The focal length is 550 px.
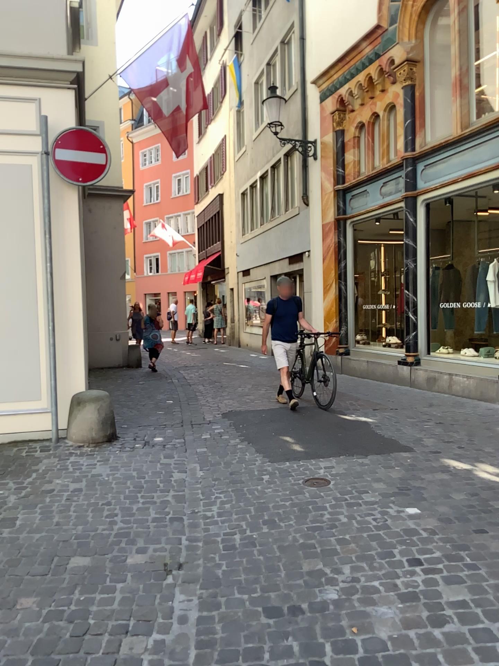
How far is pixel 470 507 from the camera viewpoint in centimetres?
345

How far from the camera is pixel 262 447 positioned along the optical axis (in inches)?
195

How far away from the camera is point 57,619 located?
7.84 feet

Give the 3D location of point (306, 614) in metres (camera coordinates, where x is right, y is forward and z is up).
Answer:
(0.24, 2.39, -1.23)

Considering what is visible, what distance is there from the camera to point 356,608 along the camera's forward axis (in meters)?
2.41

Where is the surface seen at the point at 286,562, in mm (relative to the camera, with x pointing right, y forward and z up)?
(183, 2854, -1197)

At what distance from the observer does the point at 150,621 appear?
7.82 ft

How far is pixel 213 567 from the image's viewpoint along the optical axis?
9.31 feet

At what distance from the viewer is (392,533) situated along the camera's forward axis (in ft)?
10.2

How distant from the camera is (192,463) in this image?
4.57m

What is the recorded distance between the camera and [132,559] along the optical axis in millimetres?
2934

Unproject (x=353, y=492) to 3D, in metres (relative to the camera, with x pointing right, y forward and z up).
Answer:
(0.71, 3.78, -1.10)

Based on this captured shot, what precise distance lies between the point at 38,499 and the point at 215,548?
1.45m

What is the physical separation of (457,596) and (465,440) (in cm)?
266
